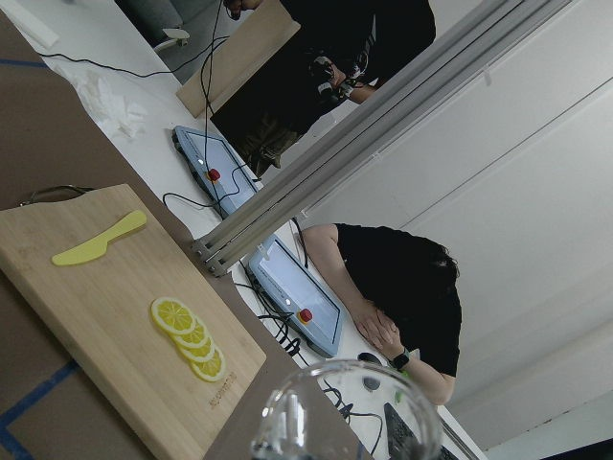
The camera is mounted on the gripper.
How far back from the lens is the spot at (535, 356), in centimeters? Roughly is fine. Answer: 229 centimeters.
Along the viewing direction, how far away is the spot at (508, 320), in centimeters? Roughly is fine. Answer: 259 centimeters.
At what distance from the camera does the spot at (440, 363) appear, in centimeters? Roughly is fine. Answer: 138 centimeters.
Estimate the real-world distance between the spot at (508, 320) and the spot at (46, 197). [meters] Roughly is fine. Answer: 2.61 meters.
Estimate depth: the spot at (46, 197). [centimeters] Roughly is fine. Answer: 53 centimeters.
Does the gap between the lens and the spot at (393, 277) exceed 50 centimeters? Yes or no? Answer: Yes.
